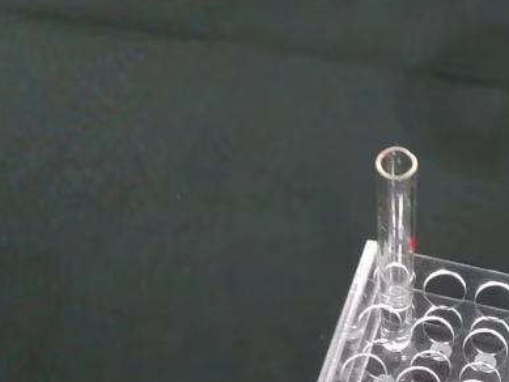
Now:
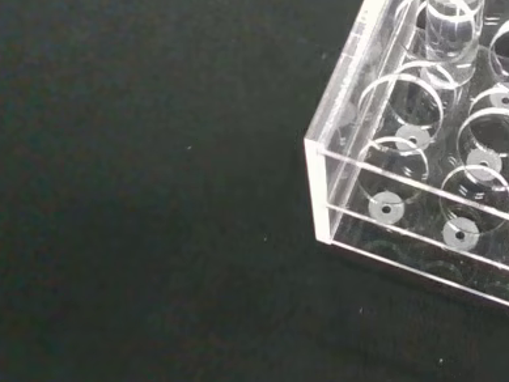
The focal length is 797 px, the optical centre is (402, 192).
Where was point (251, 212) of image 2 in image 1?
out of view
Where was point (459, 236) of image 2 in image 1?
out of view
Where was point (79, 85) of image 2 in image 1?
[175, 372]
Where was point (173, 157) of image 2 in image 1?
out of view
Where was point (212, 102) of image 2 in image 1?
[257, 373]
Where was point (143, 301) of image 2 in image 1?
out of view
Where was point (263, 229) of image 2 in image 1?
out of view
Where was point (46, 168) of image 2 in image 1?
out of view
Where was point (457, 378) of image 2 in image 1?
out of view
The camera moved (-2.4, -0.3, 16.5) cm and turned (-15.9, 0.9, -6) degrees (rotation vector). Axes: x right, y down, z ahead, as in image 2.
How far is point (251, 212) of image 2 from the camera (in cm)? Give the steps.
Match in image 1: out of view, so can't triangulate
Estimated depth ≈ 24.7 cm
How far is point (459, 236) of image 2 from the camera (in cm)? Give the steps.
Match in image 1: out of view, so can't triangulate
Estimated depth ≈ 24.4 cm
